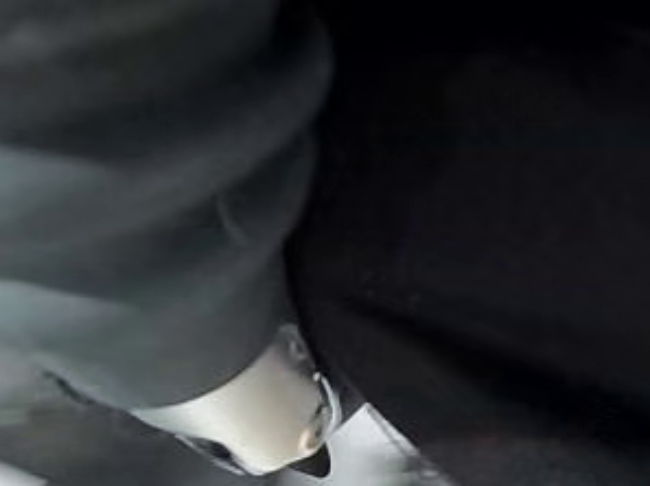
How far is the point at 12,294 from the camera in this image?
0.110 meters

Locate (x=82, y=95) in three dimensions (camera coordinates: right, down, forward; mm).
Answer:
(-28, -17, 86)

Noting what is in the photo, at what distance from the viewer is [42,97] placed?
0.276 ft

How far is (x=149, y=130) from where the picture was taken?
9.2cm

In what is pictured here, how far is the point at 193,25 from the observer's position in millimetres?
86

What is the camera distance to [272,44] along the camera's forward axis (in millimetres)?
101

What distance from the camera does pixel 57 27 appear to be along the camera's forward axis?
0.251ft

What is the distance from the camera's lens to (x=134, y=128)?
92 mm

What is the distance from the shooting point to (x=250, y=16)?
91 mm

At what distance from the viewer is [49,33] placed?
7.7 cm

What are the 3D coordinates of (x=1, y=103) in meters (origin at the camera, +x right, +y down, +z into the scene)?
(-0.036, -0.015, 0.084)
